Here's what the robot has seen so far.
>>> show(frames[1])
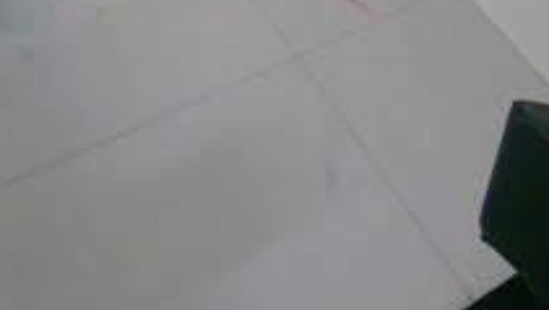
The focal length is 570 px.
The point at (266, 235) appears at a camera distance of 189 millimeters.
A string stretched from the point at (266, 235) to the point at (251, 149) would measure 32 millimeters.
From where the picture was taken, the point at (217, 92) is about 208 millimeters away.
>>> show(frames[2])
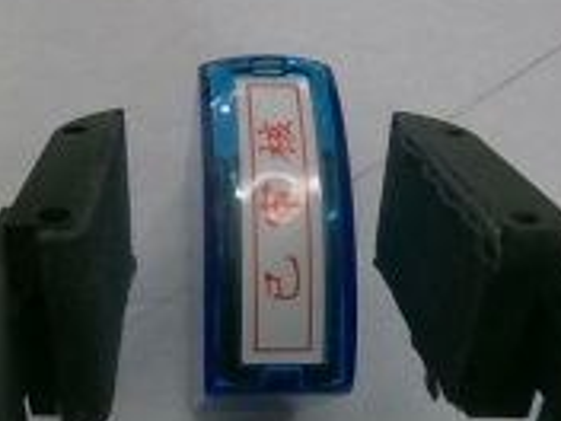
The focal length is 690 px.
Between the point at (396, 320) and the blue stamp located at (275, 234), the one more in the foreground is the blue stamp located at (275, 234).
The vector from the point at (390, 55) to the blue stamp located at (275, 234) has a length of 88 millimeters.
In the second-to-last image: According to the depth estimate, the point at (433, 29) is 252 millimeters from the camera.
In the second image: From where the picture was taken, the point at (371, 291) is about 145 millimeters away.
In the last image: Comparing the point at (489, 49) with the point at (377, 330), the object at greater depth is the point at (489, 49).
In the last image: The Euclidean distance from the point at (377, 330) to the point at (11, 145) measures 86 millimeters.
